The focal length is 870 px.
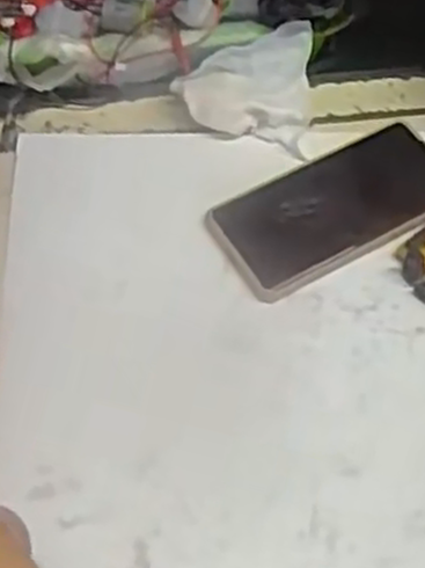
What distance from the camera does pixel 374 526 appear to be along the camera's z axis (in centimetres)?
47.9

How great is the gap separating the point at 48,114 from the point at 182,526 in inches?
12.08

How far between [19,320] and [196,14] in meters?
0.237

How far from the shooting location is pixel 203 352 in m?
0.519

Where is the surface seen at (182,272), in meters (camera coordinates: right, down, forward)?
(-0.019, -0.007, 0.547)

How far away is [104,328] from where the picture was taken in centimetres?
52.2

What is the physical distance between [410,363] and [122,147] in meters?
0.239

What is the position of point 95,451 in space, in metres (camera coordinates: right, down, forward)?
(-0.063, 0.089, 0.474)

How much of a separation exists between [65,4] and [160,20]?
0.070 m

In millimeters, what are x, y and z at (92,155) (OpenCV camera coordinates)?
(-82, -88, 588)

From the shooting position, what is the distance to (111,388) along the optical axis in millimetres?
499

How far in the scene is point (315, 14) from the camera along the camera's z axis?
0.573 meters

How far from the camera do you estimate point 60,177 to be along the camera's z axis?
576 millimetres

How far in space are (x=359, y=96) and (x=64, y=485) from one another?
35.5 cm

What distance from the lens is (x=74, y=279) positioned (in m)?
0.538

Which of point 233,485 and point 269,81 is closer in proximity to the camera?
point 233,485

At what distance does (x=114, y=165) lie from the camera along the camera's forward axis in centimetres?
58.6

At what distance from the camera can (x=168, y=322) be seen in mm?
528

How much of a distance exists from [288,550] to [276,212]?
0.214m
